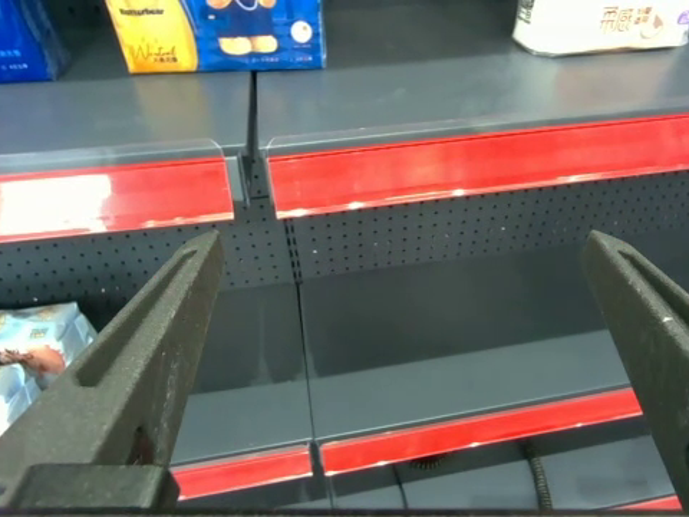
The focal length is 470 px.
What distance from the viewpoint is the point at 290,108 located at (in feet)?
1.125

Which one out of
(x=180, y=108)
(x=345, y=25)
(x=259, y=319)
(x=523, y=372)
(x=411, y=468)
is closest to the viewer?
(x=180, y=108)

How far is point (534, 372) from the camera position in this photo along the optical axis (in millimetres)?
639

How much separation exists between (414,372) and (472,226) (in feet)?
0.928

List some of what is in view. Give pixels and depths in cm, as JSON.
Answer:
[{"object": "bear-printed tissue pack", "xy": [223, 33], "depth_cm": 37.6}]

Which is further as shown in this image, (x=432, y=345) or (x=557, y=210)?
(x=557, y=210)

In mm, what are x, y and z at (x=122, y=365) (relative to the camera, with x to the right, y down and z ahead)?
(-40, 19, 86)

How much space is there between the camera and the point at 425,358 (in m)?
0.667

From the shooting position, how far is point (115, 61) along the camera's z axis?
42.6 centimetres

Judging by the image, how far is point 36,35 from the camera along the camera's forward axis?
1.253ft

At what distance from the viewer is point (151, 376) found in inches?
3.46

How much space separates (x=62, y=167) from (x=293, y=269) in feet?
1.681

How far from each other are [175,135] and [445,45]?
27.0cm

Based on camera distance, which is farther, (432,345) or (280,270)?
(280,270)

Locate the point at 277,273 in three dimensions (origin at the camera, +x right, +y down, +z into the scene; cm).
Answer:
(-10.8, 2.6, 78.4)

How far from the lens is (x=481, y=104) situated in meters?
0.337

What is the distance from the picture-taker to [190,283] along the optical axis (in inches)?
4.32

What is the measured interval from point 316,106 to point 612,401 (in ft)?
1.861
